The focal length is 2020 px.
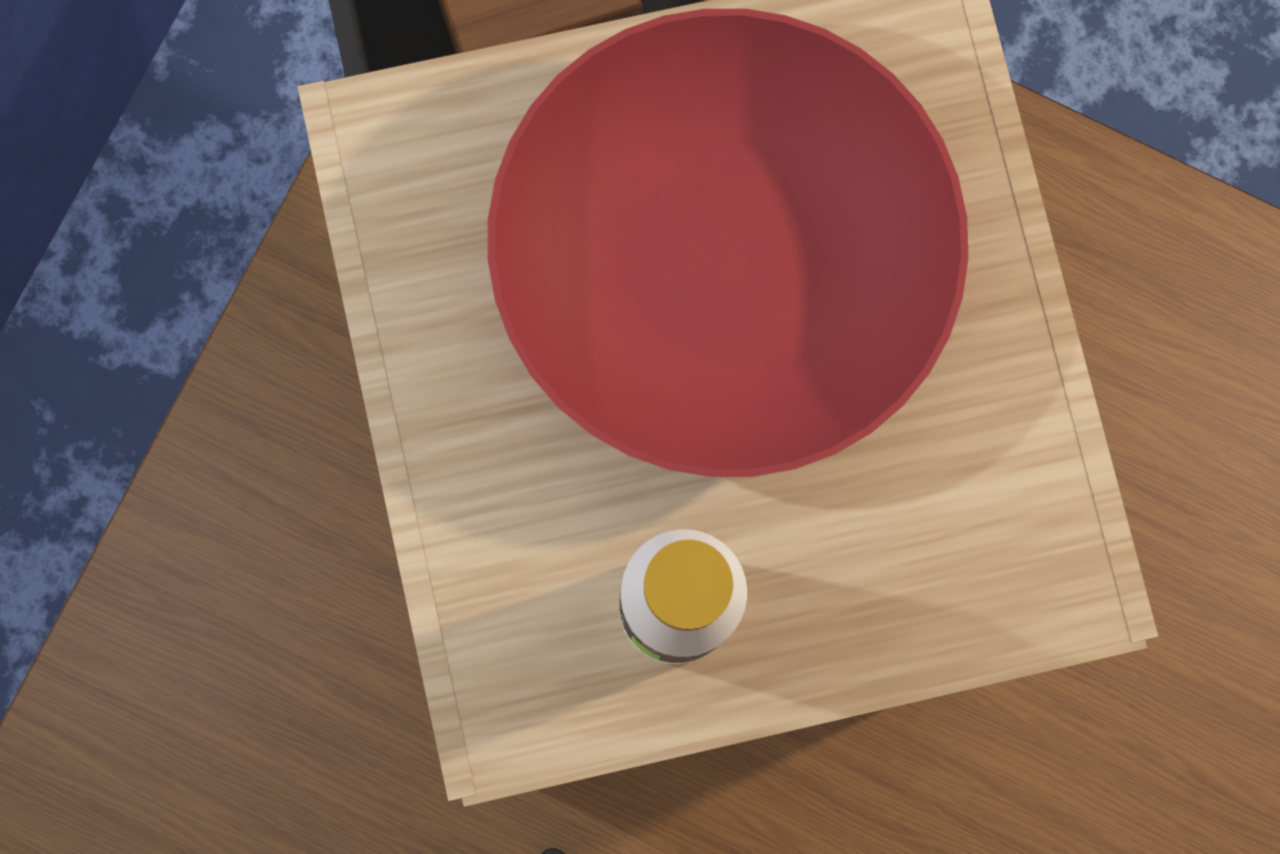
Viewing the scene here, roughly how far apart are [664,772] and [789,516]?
1.689 ft

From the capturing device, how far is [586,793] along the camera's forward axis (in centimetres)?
128.0

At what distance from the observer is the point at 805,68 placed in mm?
805

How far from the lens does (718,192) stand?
819 mm

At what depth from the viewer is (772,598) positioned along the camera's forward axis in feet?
2.620

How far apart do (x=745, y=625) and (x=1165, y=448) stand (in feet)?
1.995

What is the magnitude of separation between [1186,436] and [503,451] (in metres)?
0.661

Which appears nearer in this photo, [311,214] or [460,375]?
[460,375]

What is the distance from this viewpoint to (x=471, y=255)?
2.682ft

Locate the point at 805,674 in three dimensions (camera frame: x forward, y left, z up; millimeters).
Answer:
(794, -65, -98)

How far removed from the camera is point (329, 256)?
1.330m

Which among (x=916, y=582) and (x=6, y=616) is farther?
(x=6, y=616)

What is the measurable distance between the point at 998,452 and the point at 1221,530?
21.99 inches

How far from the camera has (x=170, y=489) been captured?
1.304 meters

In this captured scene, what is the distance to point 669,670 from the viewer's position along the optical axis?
79.4cm

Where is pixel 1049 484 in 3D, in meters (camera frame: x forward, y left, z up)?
(0.808, -0.164, -0.023)

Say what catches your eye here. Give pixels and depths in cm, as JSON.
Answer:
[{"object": "bottle", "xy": [681, 596], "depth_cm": 67.4}]

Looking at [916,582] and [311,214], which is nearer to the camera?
[916,582]
